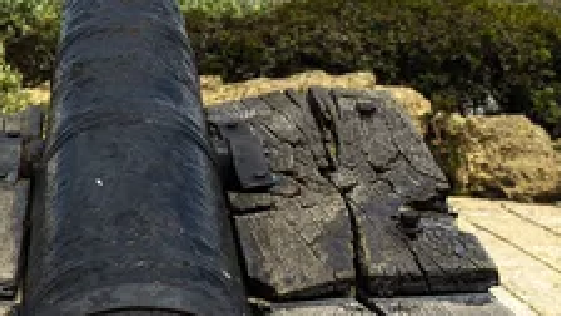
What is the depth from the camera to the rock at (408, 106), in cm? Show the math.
Opposite edges: (376, 86), (426, 132)
Real span parallel to the image plane ≈ 41.4 cm
Span in the image = √((426 - 376)² + (132 - 86)²) = 68 px
Focal length ≈ 1500 px
Distance = focal length · real span / span in the image = 1500 · 41.4 / 68 = 913.2 cm
